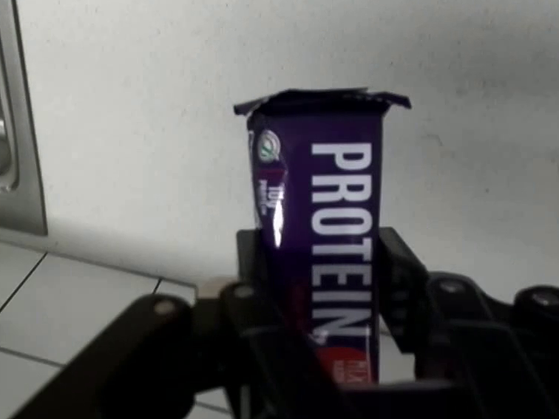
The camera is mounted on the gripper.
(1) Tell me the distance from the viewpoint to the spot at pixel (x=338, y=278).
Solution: 15.5 cm
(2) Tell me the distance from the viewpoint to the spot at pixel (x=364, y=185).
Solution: 15.0 cm
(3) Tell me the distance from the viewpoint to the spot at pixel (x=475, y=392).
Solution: 8.8 cm
